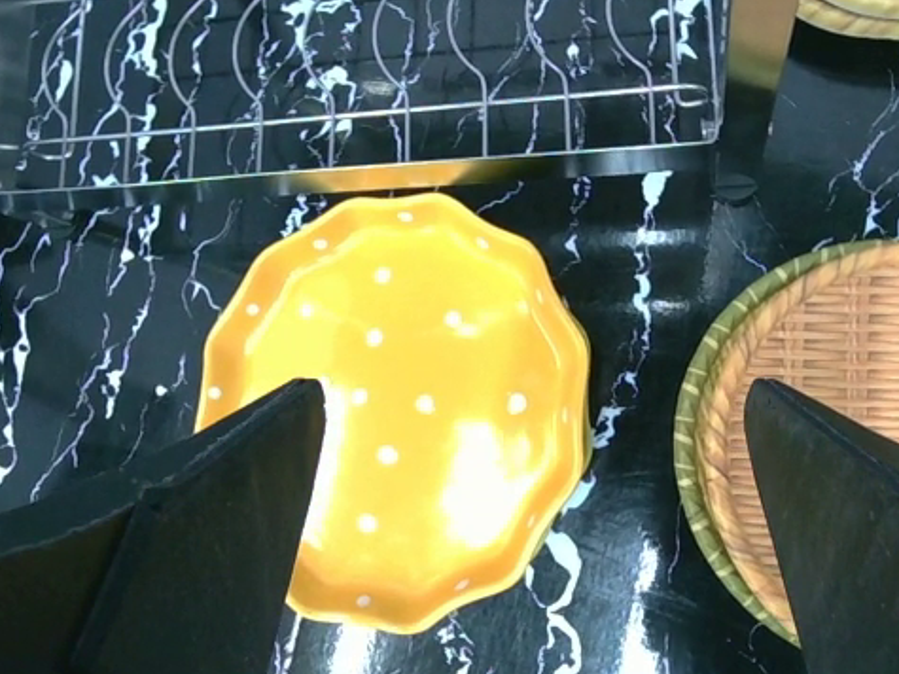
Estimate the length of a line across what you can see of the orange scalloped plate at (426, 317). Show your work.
Actual size ~ 19.2 cm
Opposite edges: (310, 226), (499, 589)
Apparent size = sqrt((499 - 310)**2 + (589 - 226)**2) = 409 px
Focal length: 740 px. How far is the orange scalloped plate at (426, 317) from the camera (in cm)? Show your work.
Distance from the camera = focal length * actual size / apparent size = 740 * 19.2 / 409 = 34.7 cm
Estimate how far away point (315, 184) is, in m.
0.338
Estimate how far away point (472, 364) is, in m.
0.340
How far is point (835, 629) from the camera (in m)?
0.105
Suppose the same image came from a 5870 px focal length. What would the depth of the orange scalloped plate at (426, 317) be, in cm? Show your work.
Distance from the camera = focal length * actual size / apparent size = 5870 * 19.2 / 409 = 275.6 cm
